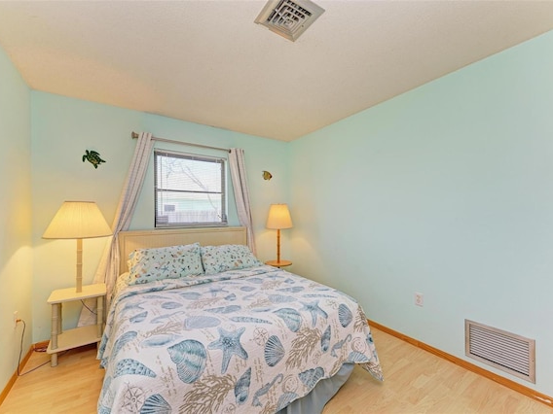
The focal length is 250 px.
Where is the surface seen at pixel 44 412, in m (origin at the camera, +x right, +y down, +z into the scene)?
(-1.48, 1.31, 1.62)

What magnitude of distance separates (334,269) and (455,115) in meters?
2.13

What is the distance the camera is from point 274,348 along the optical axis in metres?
1.43

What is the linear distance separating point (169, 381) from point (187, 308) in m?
0.64

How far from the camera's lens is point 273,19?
4.97ft

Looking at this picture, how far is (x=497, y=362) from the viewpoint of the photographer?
70.4 inches

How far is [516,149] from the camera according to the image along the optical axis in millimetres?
1721

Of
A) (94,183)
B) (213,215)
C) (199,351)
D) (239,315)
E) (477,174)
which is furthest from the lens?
(213,215)

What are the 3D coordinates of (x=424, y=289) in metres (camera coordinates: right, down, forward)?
(1.39, 0.77, 2.25)

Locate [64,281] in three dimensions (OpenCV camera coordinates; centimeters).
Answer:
(-208, 74, 250)

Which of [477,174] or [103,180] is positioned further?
[103,180]

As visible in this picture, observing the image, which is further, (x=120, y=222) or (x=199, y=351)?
(x=120, y=222)

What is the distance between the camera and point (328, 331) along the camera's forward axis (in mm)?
1668

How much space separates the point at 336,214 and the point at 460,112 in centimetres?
167

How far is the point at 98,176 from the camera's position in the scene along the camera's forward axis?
2680 millimetres

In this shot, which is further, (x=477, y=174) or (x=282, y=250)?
(x=282, y=250)

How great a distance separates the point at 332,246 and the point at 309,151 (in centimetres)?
144

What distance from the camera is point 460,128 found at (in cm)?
201

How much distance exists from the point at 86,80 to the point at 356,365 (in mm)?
3419

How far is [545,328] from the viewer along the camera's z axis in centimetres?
159

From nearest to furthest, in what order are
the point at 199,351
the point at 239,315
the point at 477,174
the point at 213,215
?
the point at 199,351
the point at 239,315
the point at 477,174
the point at 213,215

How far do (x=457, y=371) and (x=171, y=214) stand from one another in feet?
10.6

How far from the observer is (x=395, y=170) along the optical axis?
250cm
